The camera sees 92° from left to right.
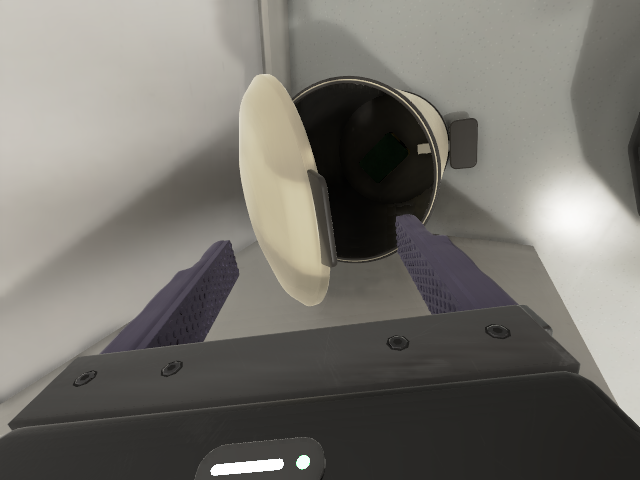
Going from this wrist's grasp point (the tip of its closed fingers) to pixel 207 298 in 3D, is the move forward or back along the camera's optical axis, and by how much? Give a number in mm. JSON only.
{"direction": "back", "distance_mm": 41}

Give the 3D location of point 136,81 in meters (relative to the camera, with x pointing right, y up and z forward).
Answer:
(-0.241, 0.209, 0.409)

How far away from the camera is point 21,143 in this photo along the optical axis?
0.309 metres

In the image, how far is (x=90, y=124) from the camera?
0.364m

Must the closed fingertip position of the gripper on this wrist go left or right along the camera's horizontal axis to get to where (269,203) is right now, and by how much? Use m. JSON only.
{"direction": "left", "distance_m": 0.041}

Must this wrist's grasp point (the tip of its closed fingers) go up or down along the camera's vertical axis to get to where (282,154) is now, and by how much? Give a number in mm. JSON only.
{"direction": "up", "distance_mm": 70}

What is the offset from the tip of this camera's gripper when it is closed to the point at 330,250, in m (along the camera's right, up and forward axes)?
(0.011, -0.004, 0.043)

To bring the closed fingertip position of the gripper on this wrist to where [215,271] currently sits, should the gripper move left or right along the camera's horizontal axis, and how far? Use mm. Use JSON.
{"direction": "left", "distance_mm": 49}

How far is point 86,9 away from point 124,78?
72 mm

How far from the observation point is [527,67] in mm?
568

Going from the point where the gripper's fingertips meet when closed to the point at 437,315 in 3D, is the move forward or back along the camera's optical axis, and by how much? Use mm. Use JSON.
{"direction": "back", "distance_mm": 113}

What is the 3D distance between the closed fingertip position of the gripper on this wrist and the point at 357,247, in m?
0.317

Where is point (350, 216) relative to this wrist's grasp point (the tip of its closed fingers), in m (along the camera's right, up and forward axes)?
(0.064, 0.051, 0.436)

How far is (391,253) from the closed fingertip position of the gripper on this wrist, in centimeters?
26.3

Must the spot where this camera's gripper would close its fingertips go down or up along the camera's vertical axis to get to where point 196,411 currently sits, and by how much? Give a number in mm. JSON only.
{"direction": "down", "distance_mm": 28}

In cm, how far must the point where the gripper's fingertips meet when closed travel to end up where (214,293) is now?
6.3

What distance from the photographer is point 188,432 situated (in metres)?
0.053

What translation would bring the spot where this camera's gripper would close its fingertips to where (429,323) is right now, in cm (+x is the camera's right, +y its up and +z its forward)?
(2.8, -1.5, -11.5)

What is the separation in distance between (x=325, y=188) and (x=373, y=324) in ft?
0.498
